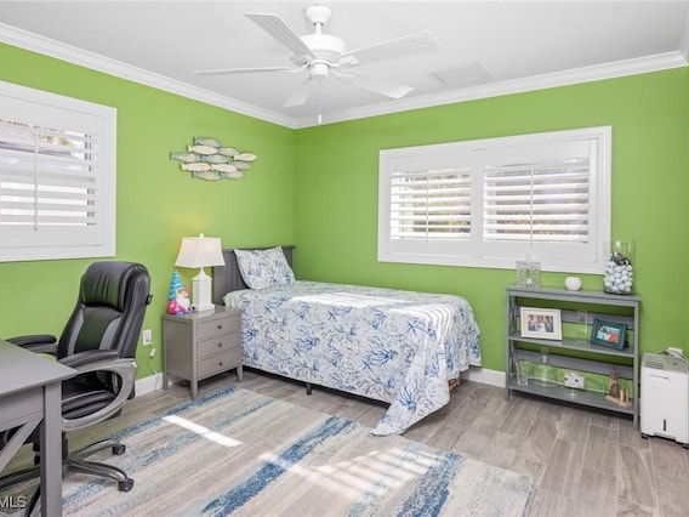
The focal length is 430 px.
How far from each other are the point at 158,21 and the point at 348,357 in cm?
257

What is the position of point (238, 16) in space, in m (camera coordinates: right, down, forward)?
(-0.63, -1.43, 2.54)

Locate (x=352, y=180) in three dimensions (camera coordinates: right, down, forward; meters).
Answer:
(0.08, -0.83, 4.62)

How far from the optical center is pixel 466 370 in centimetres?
382

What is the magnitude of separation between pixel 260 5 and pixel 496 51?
1.67 meters

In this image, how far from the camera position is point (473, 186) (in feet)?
12.7

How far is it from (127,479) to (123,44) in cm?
273

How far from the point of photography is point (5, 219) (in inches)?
106

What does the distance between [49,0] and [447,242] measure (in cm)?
334

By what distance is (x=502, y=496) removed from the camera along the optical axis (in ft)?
7.11

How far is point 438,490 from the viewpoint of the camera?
222 cm

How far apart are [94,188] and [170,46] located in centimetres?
116

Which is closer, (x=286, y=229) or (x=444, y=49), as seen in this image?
(x=444, y=49)

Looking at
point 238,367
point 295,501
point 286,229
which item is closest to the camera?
point 295,501

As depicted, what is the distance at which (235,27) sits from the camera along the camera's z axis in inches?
105

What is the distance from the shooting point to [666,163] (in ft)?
10.4

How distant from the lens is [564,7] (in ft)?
8.18

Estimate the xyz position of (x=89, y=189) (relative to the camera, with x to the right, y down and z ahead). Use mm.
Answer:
(-1880, -504, 3133)

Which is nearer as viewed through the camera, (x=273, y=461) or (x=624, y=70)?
(x=273, y=461)

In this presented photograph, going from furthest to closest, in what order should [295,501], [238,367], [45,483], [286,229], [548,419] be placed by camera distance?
[286,229] → [238,367] → [548,419] → [295,501] → [45,483]

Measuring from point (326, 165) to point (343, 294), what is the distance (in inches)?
65.8

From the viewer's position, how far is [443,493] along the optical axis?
2197 mm
